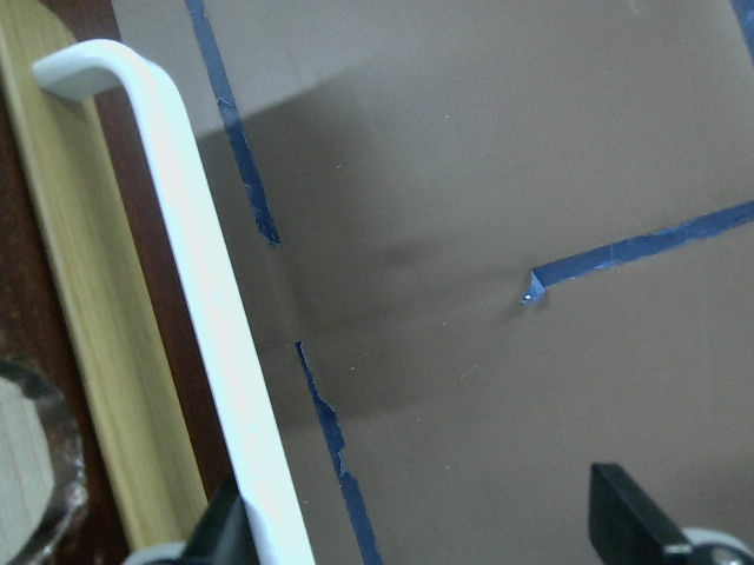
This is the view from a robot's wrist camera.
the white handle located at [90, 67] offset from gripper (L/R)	95 millimetres to the left.
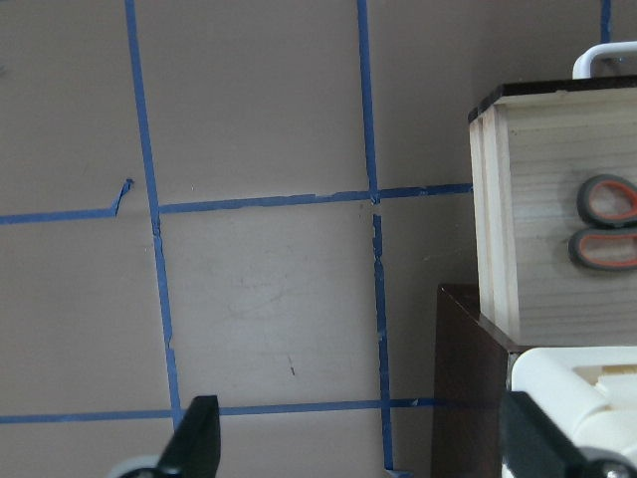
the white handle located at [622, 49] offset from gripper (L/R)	265 millimetres to the right.
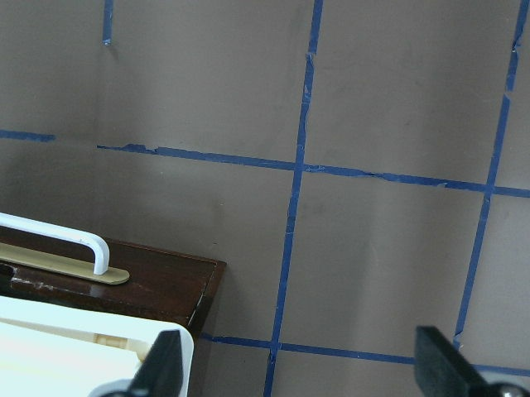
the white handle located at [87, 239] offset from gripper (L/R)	163 millimetres to the left.
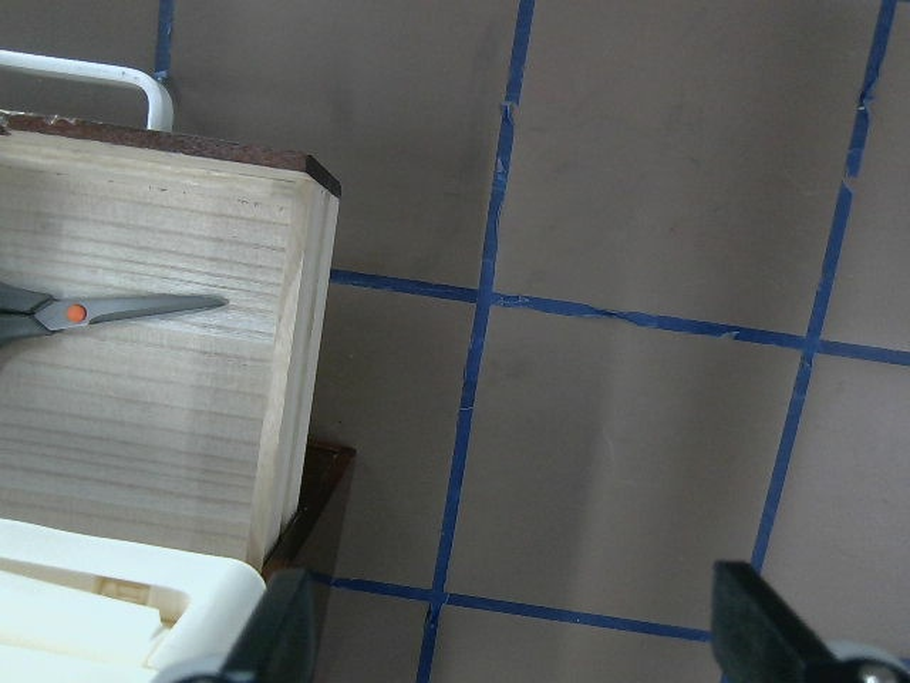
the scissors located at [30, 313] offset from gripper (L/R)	252 millimetres to the left.
